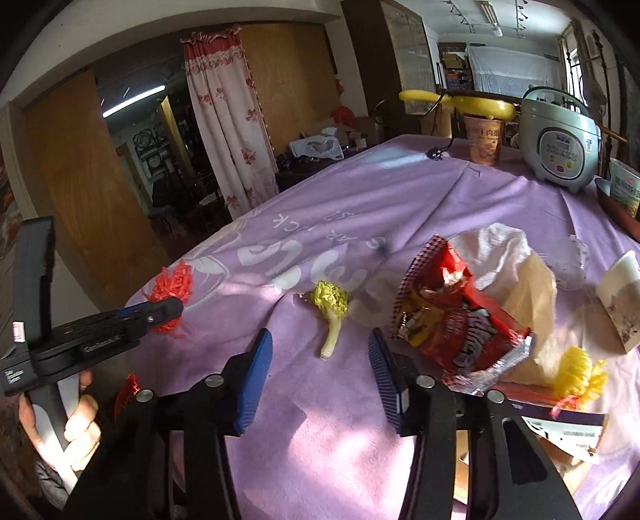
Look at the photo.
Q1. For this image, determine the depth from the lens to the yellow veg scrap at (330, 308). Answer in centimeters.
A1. Somewhere near 21.0 centimeters.

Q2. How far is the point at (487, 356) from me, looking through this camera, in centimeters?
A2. Estimated at 11.0 centimeters.

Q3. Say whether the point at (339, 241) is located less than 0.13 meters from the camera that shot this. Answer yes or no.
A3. No.

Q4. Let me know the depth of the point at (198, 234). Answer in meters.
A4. 2.903 meters, roughly.

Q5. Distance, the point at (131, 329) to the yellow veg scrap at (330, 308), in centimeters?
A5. About 15.7 centimeters.

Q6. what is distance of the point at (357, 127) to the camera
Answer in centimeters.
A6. Approximately 201.1 centimeters.

